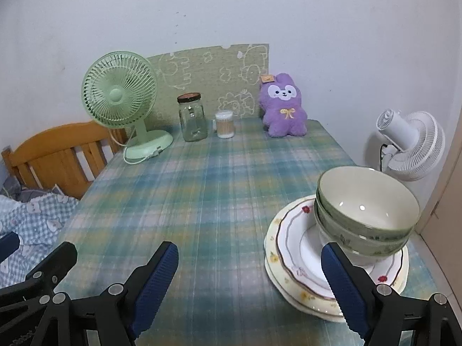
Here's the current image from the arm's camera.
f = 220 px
depth of the green fan seen at (120,83)
I need it in centimetres.

41.0

How far into the scene is the cream floral plate seen at (292,250), counting from the camera (centimetres)?

26.4

Do you know how wide the purple plush is (centimetres)?

11.6

Quick check: how far is the cream floral plate seen at (292,250) from the white fan seen at (416,137) (centimetres)?

68.3

